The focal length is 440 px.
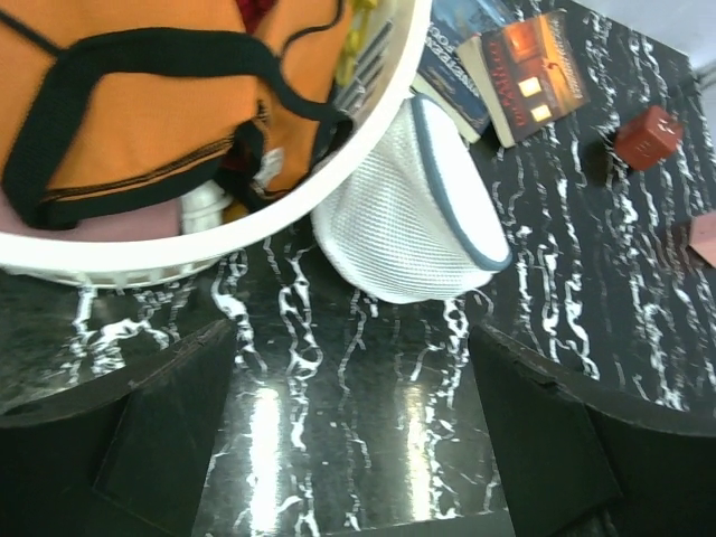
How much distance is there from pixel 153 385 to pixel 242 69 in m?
0.144

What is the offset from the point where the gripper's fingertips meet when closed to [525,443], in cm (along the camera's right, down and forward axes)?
(4.0, 2.0, -4.9)

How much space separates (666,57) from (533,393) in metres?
0.922

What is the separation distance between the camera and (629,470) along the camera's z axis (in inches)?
2.45

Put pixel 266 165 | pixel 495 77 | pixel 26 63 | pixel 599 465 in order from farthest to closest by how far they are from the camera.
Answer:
pixel 495 77
pixel 266 165
pixel 26 63
pixel 599 465

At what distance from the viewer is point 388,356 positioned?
39.5 cm

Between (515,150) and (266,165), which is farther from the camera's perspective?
(515,150)

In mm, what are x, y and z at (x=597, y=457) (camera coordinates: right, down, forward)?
(39, 30, 70)

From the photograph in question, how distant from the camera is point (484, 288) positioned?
0.460 metres

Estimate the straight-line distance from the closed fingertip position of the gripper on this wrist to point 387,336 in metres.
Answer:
0.255

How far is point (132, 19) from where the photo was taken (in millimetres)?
178

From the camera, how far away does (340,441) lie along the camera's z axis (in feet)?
1.175

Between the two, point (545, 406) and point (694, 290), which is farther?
point (694, 290)

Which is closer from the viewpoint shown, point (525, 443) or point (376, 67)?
point (525, 443)

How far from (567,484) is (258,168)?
7.81 inches

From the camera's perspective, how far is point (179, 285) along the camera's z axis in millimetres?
338

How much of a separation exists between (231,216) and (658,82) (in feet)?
2.557

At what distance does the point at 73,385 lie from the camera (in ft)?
0.965

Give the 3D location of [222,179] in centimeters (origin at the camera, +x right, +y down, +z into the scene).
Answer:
(-8.2, -5.6, 26.0)

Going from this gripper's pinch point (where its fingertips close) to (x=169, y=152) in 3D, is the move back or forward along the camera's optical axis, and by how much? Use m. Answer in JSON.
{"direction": "forward", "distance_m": 0.046}

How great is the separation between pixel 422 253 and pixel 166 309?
20.2cm

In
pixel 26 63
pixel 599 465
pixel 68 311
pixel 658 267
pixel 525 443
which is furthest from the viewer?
pixel 658 267

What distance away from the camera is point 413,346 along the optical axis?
408 mm

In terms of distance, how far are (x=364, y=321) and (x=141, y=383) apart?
1.018 feet

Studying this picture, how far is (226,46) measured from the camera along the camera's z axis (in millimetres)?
181

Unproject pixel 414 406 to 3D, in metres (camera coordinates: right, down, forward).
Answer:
(0.049, 0.121, 0.393)

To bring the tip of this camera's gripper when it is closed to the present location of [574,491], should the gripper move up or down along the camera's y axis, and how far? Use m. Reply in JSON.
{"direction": "down", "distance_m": 0.020}
